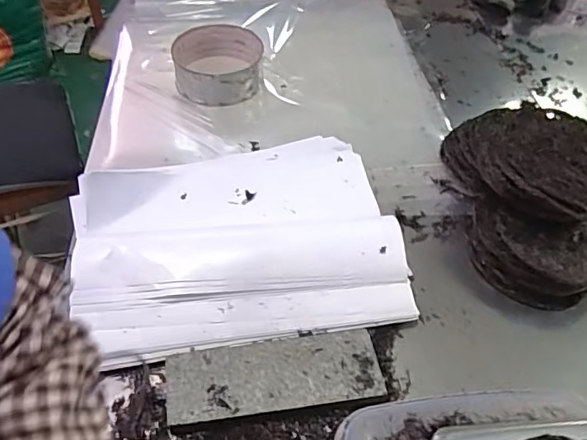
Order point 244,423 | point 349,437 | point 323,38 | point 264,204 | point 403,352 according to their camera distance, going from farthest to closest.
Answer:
point 323,38 > point 264,204 > point 403,352 > point 244,423 > point 349,437

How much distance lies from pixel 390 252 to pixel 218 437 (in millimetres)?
364

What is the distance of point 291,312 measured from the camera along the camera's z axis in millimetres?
769

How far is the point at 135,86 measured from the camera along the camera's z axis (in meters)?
1.097

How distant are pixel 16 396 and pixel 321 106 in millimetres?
921

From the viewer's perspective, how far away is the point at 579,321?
83.9 cm

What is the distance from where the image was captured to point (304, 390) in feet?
2.316

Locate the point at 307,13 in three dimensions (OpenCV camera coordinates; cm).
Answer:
(3.5, -56.1, 136.0)

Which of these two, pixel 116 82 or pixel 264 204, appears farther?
pixel 116 82

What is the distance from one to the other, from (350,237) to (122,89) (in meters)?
0.674

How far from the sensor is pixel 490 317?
2.743 feet

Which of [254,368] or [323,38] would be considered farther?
[323,38]

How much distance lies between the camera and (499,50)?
128.2 cm

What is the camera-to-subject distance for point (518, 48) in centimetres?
128.4

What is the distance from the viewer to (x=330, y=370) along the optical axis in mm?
726

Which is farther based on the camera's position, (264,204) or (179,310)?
(264,204)

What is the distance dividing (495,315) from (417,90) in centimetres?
55.1

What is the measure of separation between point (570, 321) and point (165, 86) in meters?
0.887

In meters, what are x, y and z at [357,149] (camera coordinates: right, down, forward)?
(0.124, -0.140, 1.008)

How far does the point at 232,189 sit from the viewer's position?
91.3cm

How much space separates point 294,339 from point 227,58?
722 mm

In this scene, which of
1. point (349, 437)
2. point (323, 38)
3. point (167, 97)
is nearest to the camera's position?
point (349, 437)

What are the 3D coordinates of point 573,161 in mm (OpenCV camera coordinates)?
(447, -95, 842)
